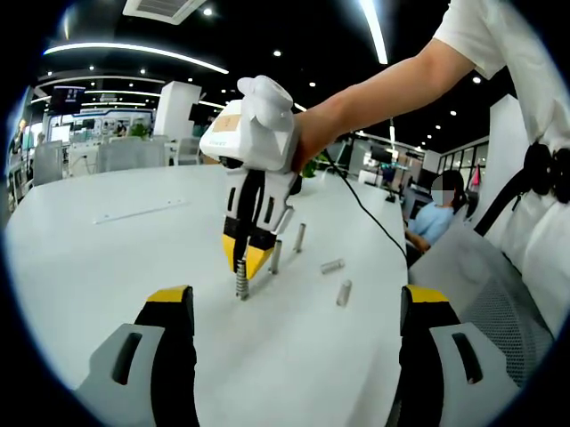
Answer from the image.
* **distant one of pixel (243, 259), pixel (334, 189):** Pixel (334, 189).
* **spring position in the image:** (241, 285)
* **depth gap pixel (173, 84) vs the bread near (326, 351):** Not in this picture.
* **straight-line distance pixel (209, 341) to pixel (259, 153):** 0.189 meters.
